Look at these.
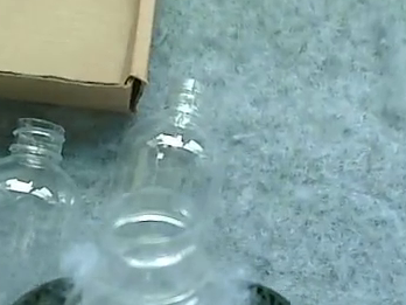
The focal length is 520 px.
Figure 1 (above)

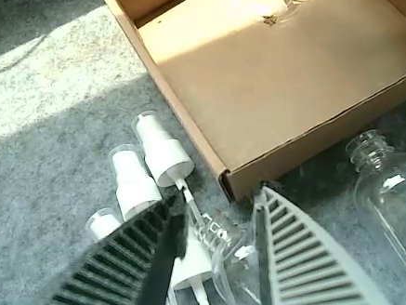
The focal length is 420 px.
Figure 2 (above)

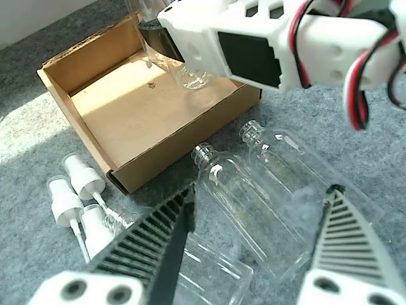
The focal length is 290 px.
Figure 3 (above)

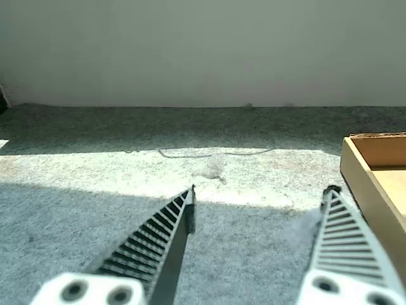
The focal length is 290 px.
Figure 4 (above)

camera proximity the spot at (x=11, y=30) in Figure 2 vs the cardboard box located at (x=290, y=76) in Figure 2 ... the cardboard box located at (x=290, y=76) in Figure 2
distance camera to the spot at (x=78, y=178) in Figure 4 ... 35.0 cm
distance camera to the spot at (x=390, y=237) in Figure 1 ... 23.0 cm
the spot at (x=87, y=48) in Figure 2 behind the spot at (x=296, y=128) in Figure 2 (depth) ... 5.7 cm
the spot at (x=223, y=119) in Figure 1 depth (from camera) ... 23.1 cm
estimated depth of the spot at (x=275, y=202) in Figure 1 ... 22.6 cm
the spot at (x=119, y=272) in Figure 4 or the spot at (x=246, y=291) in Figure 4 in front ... the spot at (x=119, y=272) in Figure 4
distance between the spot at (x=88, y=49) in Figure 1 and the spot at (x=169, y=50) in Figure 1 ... 3.5 cm
